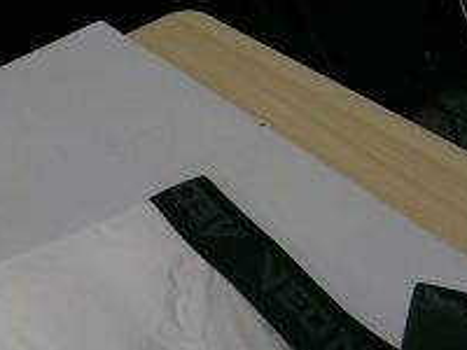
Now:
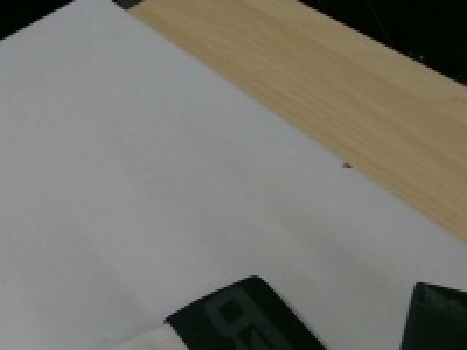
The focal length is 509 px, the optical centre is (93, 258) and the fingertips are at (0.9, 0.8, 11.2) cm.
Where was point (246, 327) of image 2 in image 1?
[195, 201]
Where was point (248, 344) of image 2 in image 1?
[196, 210]
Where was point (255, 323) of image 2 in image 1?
[201, 199]
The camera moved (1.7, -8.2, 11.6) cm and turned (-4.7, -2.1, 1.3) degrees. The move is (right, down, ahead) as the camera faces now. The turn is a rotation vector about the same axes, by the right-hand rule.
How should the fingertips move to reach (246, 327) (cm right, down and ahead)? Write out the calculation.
In image 1: (195, 201)
Lens distortion: small
Corrected for the turn = (195, 201) rotated by (4.7, 2.1, -1.3) degrees = (214, 155)
Shift in y = 155 − 327 = -172 px
Pixels from centre = 155 − 258 = -103 px
Depth = (focal length × move down − pixels from centre × move ahead) ÷ shift = (509 × (-8.2) − (-103) × 11.6) ÷ (-172) = (-4173.8 − (-1194.8)) ÷ (-172) = -2979 ÷ (-172) = 17.3 cm
Right of the camera = (x − centre x) × depth ÷ focal length = (246 − 93) × 17.3 ÷ 509 = 5.2 cm
Down from the camera = (y − centre y) × depth ÷ focal length = (327 − 258) × 17.3 ÷ 509 = 2.3 cm
Offset = (right, down, depth) − fingertips = (5.2, 2.3, 17.3) − (0.9, 0.8, 11.2) = (4.3, 1.5, 6.1) cm
Would closing now pinch that exact spot? no
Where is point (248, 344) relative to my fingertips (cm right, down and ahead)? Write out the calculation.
In image 1: (196, 210)
Lens distortion: small
Corrected for the turn = (196, 210) rotated by (4.7, 2.1, -1.3) degrees = (215, 164)
Shift in y = 164 − 344 = -180 px
Pixels from centre = 164 − 258 = -94 px
Depth = (focal length × move down − pixels from centre × move ahead) ÷ shift = (509 × (-8.2) − (-94) × 11.6) ÷ (-180) = (-4173.8 − (-1090.4)) ÷ (-180) = -3083.4 ÷ (-180) = 17.1 cm
Right of the camera = (x − centre x) × depth ÷ focal length = (248 − 93) × 17.1 ÷ 509 = 5.2 cm
Down from the camera = (y − centre y) × depth ÷ focal length = (344 − 258) × 17.1 ÷ 509 = 2.9 cm
Offset = (right, down, depth) − fingertips = (5.2, 2.9, 17.1) − (0.9, 0.8, 11.2) = (4.3, 2.1, 5.9) cm
Would closing now pinch that exact spot? no
